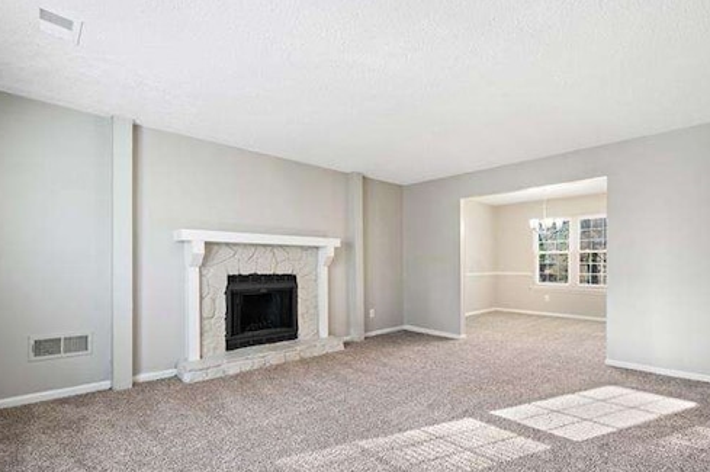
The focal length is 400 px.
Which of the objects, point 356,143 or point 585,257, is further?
point 585,257

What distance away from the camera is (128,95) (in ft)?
10.7

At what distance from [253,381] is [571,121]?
3826 millimetres

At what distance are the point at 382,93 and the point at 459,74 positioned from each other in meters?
0.62

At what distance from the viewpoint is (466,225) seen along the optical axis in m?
8.34

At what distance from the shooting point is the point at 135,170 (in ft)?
13.0

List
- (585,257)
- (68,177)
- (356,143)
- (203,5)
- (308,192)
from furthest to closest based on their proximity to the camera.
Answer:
(585,257)
(308,192)
(356,143)
(68,177)
(203,5)

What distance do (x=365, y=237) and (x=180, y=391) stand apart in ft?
10.8

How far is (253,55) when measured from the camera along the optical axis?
2588mm

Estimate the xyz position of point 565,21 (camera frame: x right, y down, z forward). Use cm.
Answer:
(112, -114, 210)

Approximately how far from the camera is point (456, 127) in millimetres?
3824

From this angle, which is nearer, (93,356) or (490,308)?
(93,356)

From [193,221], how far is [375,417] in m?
2.76

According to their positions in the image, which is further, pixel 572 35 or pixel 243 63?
pixel 243 63

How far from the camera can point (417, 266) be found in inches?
250

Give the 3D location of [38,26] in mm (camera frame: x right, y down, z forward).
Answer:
(-1746, -1155, 2356)

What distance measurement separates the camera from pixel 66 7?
7.10 ft

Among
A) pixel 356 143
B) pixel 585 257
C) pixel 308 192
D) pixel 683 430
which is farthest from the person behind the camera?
pixel 585 257

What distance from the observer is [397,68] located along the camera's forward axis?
8.87 ft

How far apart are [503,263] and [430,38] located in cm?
752

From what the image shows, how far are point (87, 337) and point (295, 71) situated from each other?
113 inches

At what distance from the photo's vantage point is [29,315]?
333 centimetres

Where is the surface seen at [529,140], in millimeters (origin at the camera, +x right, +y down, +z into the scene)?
(1855, -1010, 4164)
